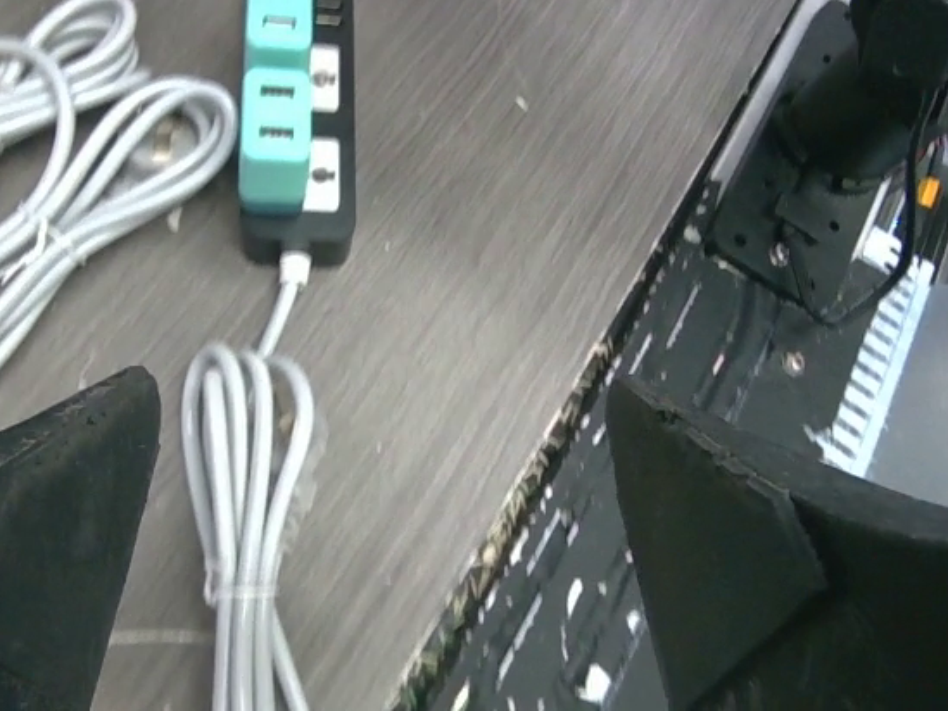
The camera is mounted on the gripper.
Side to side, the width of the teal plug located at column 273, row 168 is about 1 in.
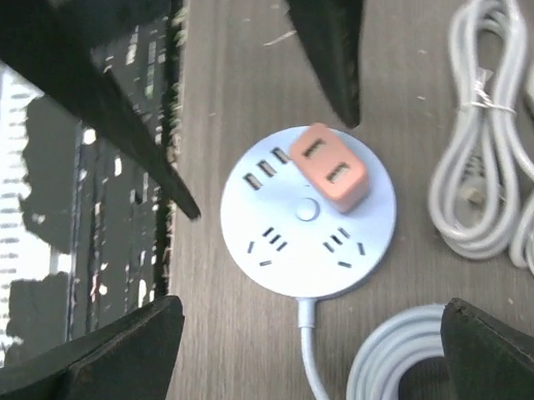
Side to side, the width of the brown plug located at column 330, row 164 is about 1 in.
